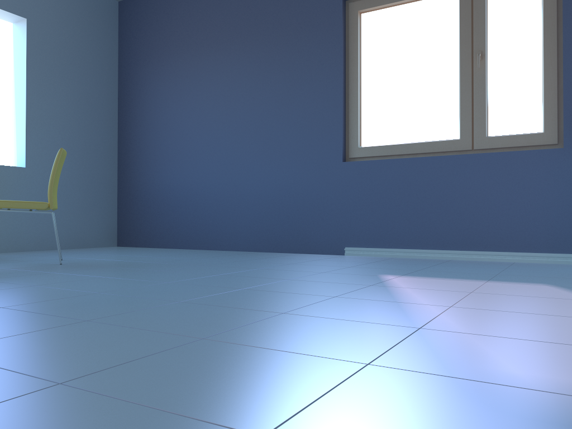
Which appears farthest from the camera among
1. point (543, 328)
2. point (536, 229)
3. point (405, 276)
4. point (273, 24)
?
point (273, 24)

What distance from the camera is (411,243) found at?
351 cm

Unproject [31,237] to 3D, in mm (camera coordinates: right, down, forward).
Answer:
(-2174, 198, 4232)

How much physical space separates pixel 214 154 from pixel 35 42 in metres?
1.80

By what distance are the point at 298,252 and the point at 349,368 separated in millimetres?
3086

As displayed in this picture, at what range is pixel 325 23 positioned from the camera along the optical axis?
3874 millimetres

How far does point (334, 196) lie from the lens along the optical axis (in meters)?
3.82

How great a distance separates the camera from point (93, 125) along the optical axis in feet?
15.7

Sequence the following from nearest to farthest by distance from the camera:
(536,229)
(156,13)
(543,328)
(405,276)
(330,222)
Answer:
(543,328) → (405,276) → (536,229) → (330,222) → (156,13)

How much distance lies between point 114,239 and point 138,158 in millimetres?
854

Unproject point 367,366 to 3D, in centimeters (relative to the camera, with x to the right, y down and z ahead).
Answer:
(15, 27, 89)

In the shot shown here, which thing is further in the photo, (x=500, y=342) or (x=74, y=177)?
(x=74, y=177)

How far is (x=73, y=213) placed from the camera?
459 cm

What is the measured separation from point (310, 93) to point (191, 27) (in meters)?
1.45

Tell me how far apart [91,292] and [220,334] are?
0.88m

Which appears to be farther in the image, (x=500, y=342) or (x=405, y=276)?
(x=405, y=276)

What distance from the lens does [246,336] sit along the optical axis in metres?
1.12

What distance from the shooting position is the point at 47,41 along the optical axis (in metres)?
4.37

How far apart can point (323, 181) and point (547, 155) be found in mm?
1547

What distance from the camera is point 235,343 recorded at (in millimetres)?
1060

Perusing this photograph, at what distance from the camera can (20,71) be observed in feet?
13.9

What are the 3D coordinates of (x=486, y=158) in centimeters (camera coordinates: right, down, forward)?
(132, -37, 327)

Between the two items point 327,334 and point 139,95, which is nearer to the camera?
point 327,334
